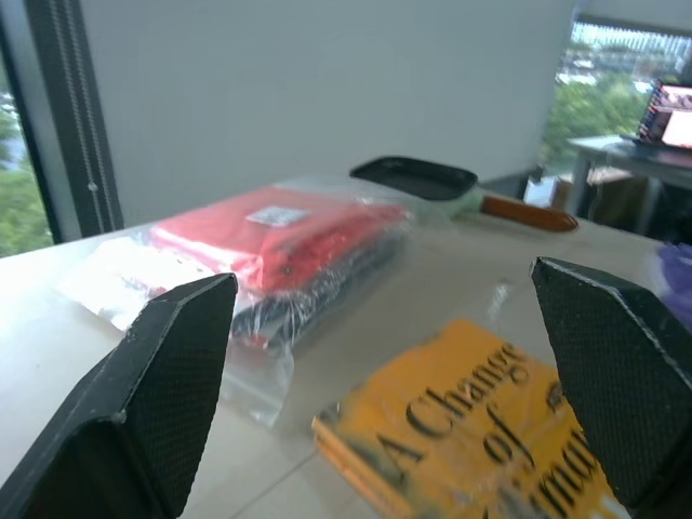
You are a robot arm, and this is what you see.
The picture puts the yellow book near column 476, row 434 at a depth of 9.0 inches.
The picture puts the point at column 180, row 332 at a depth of 2.8 inches.
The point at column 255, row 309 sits 12.0 inches from the camera.
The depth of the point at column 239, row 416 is 9.9 inches.
